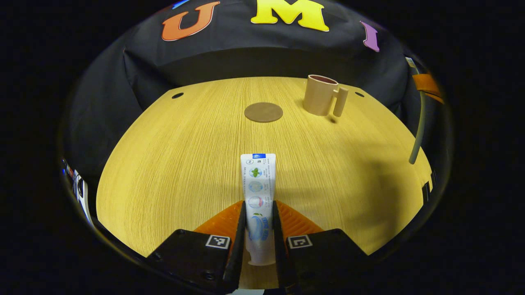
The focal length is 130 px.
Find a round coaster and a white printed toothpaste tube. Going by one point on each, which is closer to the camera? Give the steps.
Round coaster: pixel (261, 112), depth ≈ 28.8 cm
White printed toothpaste tube: pixel (257, 163), depth ≈ 13.5 cm
Comparison: 13.5 < 28.8
Closer: white printed toothpaste tube
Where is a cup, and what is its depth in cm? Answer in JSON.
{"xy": [321, 85], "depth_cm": 22.2}
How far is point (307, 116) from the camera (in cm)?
28.0
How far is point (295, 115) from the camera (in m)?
0.280
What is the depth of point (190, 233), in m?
0.063
